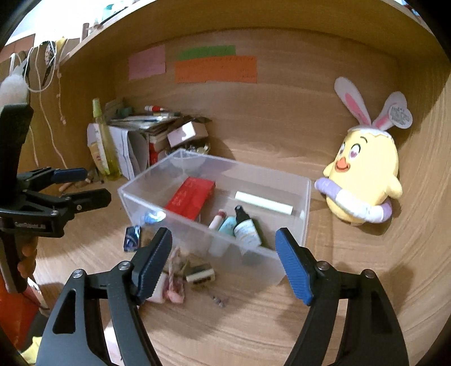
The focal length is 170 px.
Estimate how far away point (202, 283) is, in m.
0.19
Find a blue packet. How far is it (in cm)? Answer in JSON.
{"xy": [132, 238], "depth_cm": 24.4}
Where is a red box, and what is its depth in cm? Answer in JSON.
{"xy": [192, 198], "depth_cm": 29.2}
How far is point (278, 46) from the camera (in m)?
0.26
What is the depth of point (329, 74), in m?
0.25
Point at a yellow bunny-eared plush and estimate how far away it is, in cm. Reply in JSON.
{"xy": [364, 180], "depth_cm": 20.1}
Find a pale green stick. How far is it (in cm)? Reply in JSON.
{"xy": [263, 207], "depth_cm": 30.6}
